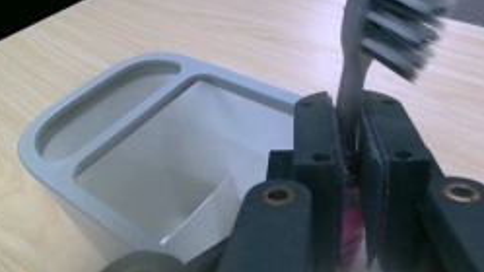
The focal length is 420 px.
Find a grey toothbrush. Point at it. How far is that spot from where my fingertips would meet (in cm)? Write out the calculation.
Where the fingertips would meet: at (339, 127), depth ≈ 11.2 cm
Grey toothbrush: at (380, 6), depth ≈ 8.9 cm
Ahead = object depth − fingertip depth = 8.9 − 11.2 = -2.3 cm
Right of the fingertips ≈ 0.7 cm
Down from the fingertips ≈ -2.7 cm
Total distance = √(ahead² + right² + down²) = √((-2.3)² + 0.7² + (-2.7)²) = 3.6 cm
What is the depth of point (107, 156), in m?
0.160
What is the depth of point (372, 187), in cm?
8.4
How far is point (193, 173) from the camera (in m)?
0.224
